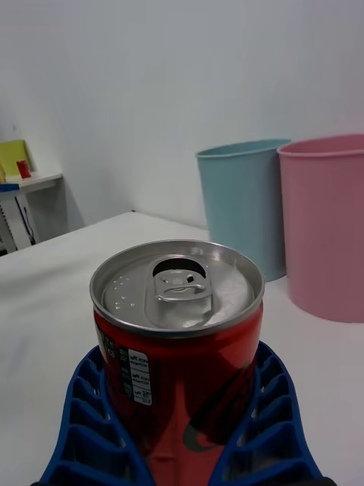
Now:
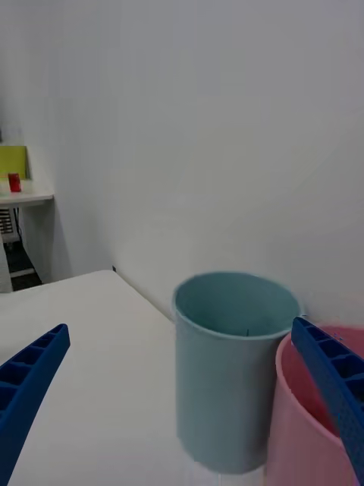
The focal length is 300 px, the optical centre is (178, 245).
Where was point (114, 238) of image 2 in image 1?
[128, 182]
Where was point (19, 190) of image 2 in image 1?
[29, 175]
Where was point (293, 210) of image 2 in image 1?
[273, 76]
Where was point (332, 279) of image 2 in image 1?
[311, 117]
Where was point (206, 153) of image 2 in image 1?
[198, 62]
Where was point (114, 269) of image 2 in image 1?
[133, 211]
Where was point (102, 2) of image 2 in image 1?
out of view
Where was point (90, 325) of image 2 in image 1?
[126, 241]
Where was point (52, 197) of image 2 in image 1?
[61, 176]
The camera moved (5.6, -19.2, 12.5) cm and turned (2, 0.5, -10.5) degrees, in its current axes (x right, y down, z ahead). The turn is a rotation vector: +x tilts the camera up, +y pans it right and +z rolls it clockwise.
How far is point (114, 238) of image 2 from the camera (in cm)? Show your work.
In image 1: (128, 182)
Lens distortion: small
Corrected for the turn = (128, 182) rotated by (-2, -0.5, 10.5) degrees = (137, 185)
Shift in y = 185 - 238 = -53 px
Pixels from centre = 185 - 245 = -60 px
Depth = (focal length × move down - pixels from centre × move ahead) / shift = (300 × (-19.2) - (-60) × 12.5) / (-53) = (-5760 - (-750)) / (-53) = -5010 / (-53) = 94.5 cm
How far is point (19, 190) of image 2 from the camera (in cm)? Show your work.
In image 1: (29, 175)
Lens distortion: small
Corrected for the turn = (29, 175) rotated by (-2, -0.5, 10.5) degrees = (41, 160)
Shift in y = 160 - 190 = -30 px
Pixels from centre = 160 - 245 = -85 px
Depth = (focal length × move down - pixels from centre × move ahead) / shift = (300 × (-19.2) - (-85) × 12.5) / (-30) = (-5760 - (-1062.5)) / (-30) = -4697.5 / (-30) = 156.6 cm
